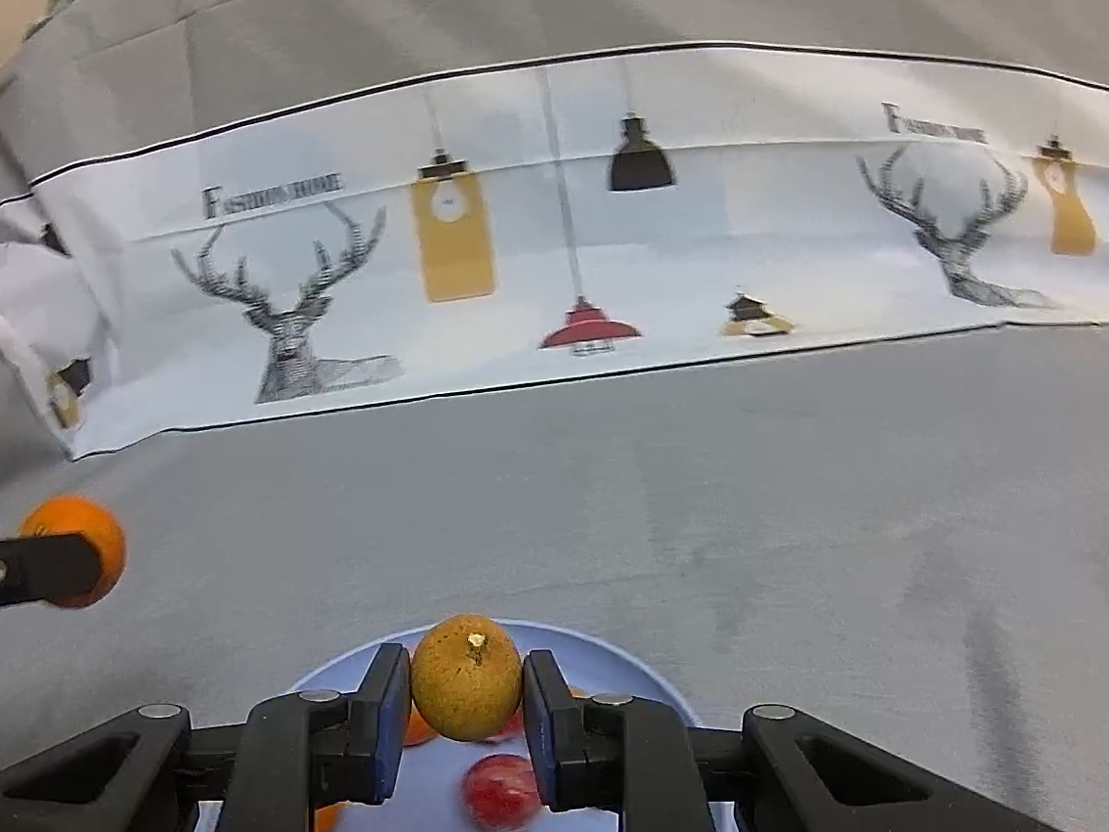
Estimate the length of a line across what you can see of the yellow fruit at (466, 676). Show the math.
True size ≈ 2.3 cm
Edges: (466, 615), (466, 740)
Size in the image = 740 - 615 = 125 px
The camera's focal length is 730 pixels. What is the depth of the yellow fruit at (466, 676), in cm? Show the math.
Distance from the camera = focal length · true size / size in the image = 730 · 2.3 / 125 = 13.4 cm
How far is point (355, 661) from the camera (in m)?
0.297
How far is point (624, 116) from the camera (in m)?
0.546
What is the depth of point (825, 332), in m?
0.516
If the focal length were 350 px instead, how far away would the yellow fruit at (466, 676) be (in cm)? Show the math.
Distance from the camera = focal length · true size / size in the image = 350 · 2.3 / 125 = 6.4 cm
